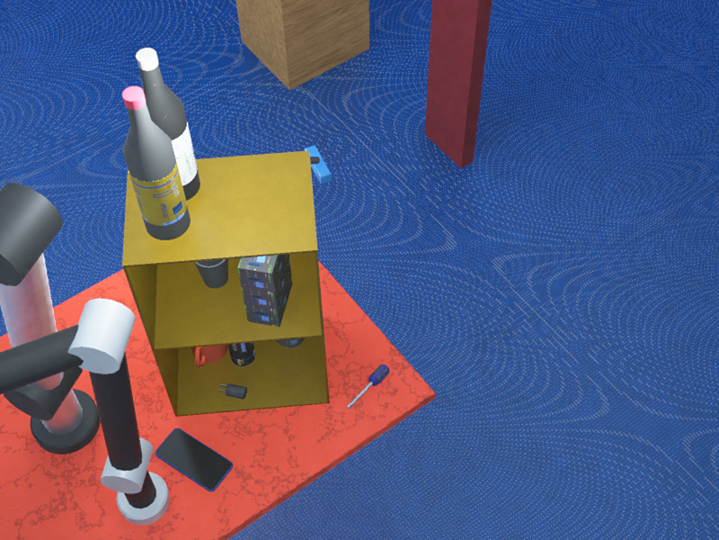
closer one? the screwdriver at <373, 381> / the box at <265, 287> -> box
At what distance from the camera does the bottle at <154, 172> appear, in m? A rough figure will do. Digits only. -> 1.5
Say the depth of the spot at <143, 460>. Measure in m. A rough figure will do. Digits only. -> 1.8
Can you see whether the plug at <235, 391> or the spot at <23, 264> is farther from the camera? -> plug at <235, 391>
Estimate the true distance between the screwdriver at <373, 381> and the bottle at <154, 172>. Measure in m. A rough figure will do. Digits only. -> 0.8
Is the spot at <487, 54> in excess of 3 m from the lens? Reply YES or NO. -> YES
